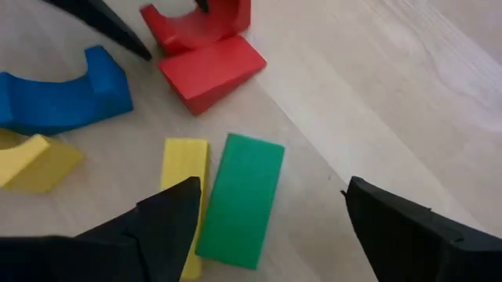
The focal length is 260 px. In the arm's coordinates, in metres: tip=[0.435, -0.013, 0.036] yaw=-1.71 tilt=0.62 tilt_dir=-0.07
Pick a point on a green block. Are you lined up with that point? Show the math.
Green block: at (238, 199)
Spot straight below the gripper: (276, 187)
Offset right in the image ≈ -0.018 m
Offset up in the image ≈ -0.006 m
Image right, in the arm's axes = (cos(yaw), sin(yaw)) = (cos(-1.71), sin(-1.71)) = (-0.139, -0.990)
Image up, in the arm's axes = (-sin(yaw), cos(yaw)) = (0.990, -0.139)
Move = offset right × image right + offset up × image up = -0.018 × (-0.139, -0.990) + (-0.006) × (0.990, -0.139) = (-0.003, 0.019) m
New position = tip + move = (0.435, -0.013) + (-0.003, 0.019) = (0.432, 0.006) m
Distance to move = √((-0.003)² + 0.019²) = 0.019 m
Lined up (within 0.02 m)? 0.019 < 0.02, so yes
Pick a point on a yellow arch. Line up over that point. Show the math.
Yellow arch: at (32, 164)
Spot straight below the gripper: (276, 187)
Offset right in the image ≈ -0.120 m
Offset up in the image ≈ 0.011 m
Image right, in the arm's axes = (cos(yaw), sin(yaw)) = (cos(-1.71), sin(-1.71)) = (-0.139, -0.990)
Image up, in the arm's axes = (-sin(yaw), cos(yaw)) = (0.990, -0.139)
Move = offset right × image right + offset up × image up = -0.120 × (-0.139, -0.990) + 0.011 × (0.990, -0.139) = (0.028, 0.117) m
New position = tip + move = (0.435, -0.013) + (0.028, 0.117) = (0.463, 0.104) m
Distance to move = √(0.028² + 0.117²) = 0.120 m
Lined up to begin with (within 0.02 m)? 0.120 ≥ 0.02, so no
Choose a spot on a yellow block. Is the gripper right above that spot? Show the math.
Yellow block: at (184, 163)
Spot straight below the gripper: (276, 187)
Offset right in the image ≈ -0.049 m
Offset up in the image ≈ 0.014 m
Image right, in the arm's axes = (cos(yaw), sin(yaw)) = (cos(-1.71), sin(-1.71)) = (-0.139, -0.990)
Image up, in the arm's axes = (-sin(yaw), cos(yaw)) = (0.990, -0.139)
Move = offset right × image right + offset up × image up = -0.049 × (-0.139, -0.990) + 0.014 × (0.990, -0.139) = (0.021, 0.047) m
New position = tip + move = (0.435, -0.013) + (0.021, 0.047) = (0.456, 0.034) m
Distance to move = √(0.021² + 0.047²) = 0.051 m
Lined up (within 0.02 m)? 0.051 ≥ 0.02, so no
